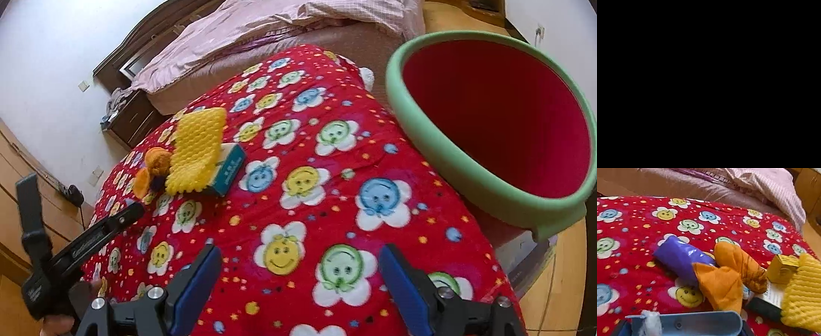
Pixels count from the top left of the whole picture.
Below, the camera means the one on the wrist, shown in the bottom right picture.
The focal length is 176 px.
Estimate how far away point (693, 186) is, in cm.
77.9
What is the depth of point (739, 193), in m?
0.72
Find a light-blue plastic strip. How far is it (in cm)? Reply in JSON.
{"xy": [686, 325], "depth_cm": 11.3}
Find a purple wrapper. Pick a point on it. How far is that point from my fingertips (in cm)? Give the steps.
Where the fingertips would meet: at (684, 322), depth ≈ 13.1 cm
Purple wrapper: at (681, 259), depth ≈ 17.1 cm
Ahead = object depth - fingertip depth = 17.1 - 13.1 = 4.0 cm
Right of the fingertips ≈ -0.3 cm
Down from the fingertips ≈ -5.1 cm
Straight-line distance = √(ahead² + right² + down²) = √(4.0² + (-0.3)² + (-5.1)²) = 6.5 cm
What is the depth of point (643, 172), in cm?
85.5
